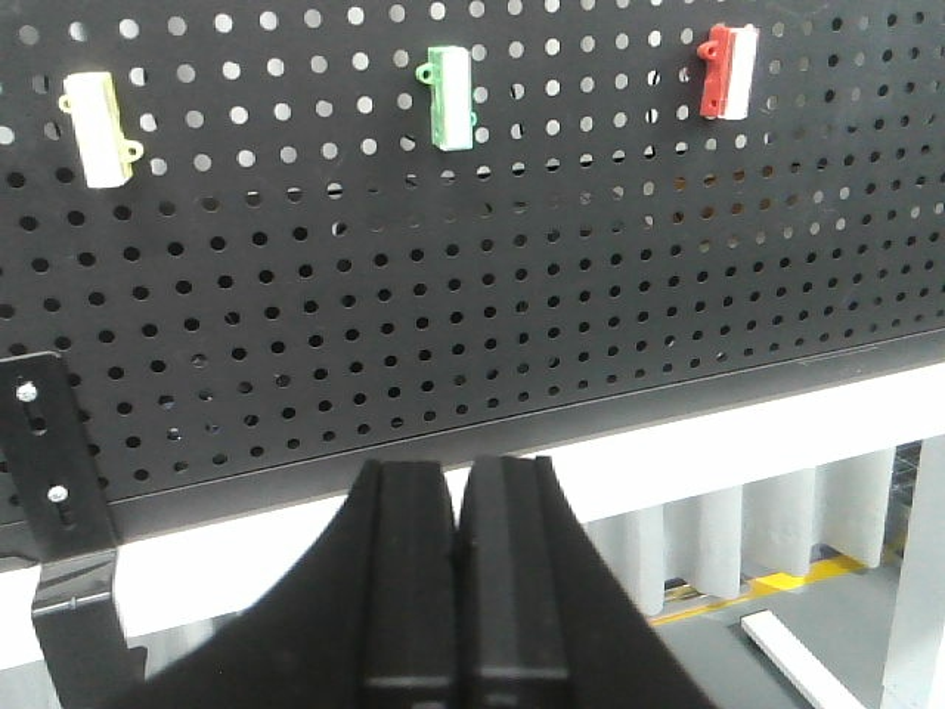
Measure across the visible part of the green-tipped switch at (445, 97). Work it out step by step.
True size ≈ 3.8 cm
Opposite edges: (442, 46), (449, 150)
Size in the image = sqrt((449 - 442)^2 + (150 - 46)^2) = 104 px
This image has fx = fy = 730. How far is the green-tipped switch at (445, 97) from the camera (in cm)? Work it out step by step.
Depth = focal length * true size / size in the image = 730 * 3.8 / 104 = 26.7 cm
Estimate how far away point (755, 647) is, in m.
1.305
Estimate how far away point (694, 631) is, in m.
1.348
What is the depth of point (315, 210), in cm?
29.5
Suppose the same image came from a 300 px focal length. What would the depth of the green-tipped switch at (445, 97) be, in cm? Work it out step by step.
Depth = focal length * true size / size in the image = 300 * 3.8 / 104 = 11.0 cm
